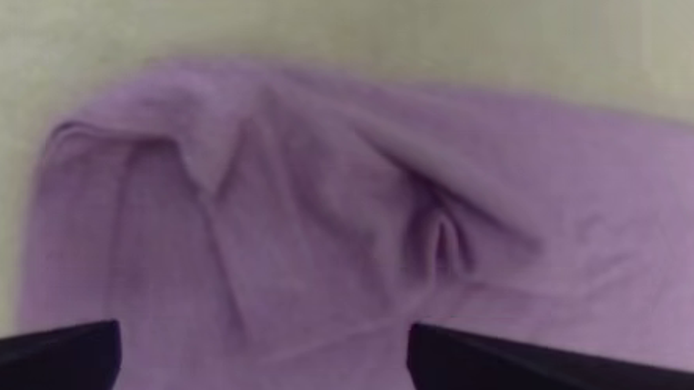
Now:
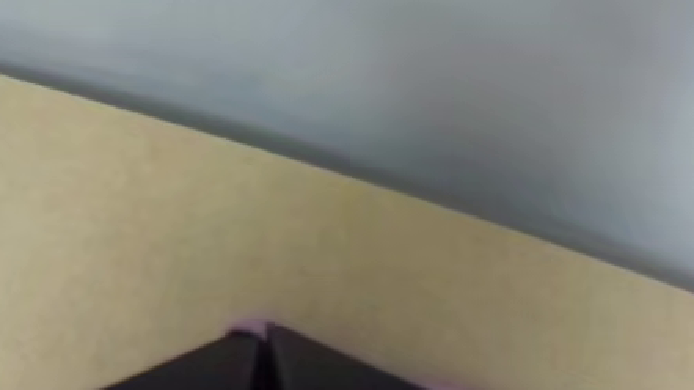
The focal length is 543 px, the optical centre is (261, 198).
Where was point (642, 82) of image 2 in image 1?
out of view
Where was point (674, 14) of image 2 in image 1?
out of view
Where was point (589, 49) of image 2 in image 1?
out of view
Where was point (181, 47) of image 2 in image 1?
out of view
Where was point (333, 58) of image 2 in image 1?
out of view
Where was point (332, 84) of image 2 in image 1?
out of view
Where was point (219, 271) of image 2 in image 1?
out of view
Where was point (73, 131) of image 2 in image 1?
out of view
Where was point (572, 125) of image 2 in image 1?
out of view
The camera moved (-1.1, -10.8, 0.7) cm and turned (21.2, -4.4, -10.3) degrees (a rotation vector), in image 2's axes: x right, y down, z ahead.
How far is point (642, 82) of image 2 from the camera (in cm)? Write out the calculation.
In image 1: out of view, so can't triangulate
Depth by eye ≈ 14.8 cm
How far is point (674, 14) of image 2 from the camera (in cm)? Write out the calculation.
In image 1: out of view, so can't triangulate
Depth by eye ≈ 11.9 cm
